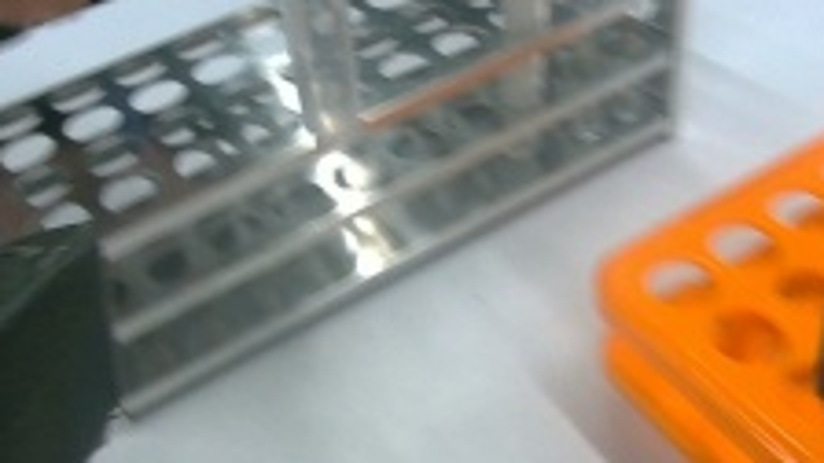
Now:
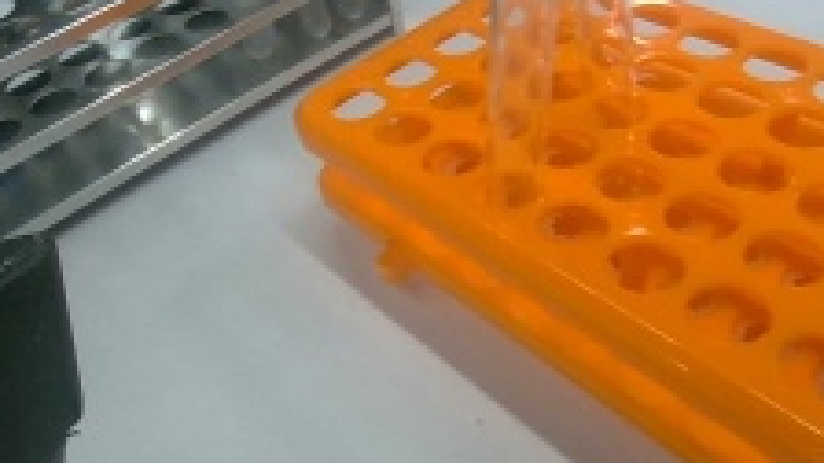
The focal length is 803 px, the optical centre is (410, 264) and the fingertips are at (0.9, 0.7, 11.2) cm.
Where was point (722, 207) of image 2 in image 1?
out of view
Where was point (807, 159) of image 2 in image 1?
out of view
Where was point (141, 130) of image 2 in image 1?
[381, 233]
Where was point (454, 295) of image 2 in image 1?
out of view
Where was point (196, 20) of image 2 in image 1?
[460, 115]
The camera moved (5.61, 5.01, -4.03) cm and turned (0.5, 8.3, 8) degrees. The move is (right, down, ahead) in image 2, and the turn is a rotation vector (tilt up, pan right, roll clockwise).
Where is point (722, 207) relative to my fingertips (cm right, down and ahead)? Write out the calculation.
Match in image 1: out of view, so can't triangulate
Depth by eye ≈ 20.0 cm
Right of the camera = (x - centre x) * depth / focal length = (722 - 410) * 20.0 / 803 = 7.8 cm
Down from the camera = (y - centre y) * depth / focal length = (207 - 264) * 20.0 / 803 = -1.4 cm
From the fingertips = (right, down, depth) - fingertips = (7.8, -1.4, 20.0) - (0.9, 0.7, 11.2) = (6.9, -2.1, 8.8) cm
Between the fingers? no
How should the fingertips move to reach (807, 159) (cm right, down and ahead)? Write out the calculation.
Match in image 1: out of view, so can't triangulate
Depth by eye ≈ 20.6 cm
Right of the camera = (x - centre x) * depth / focal length = (807 - 410) * 20.6 / 803 = 10.2 cm
Down from the camera = (y - centre y) * depth / focal length = (159 - 264) * 20.6 / 803 = -2.7 cm
From the fingertips = (right, down, depth) - fingertips = (10.2, -2.7, 20.6) - (0.9, 0.7, 11.2) = (9.3, -3.4, 9.4) cm
Between the fingers? no
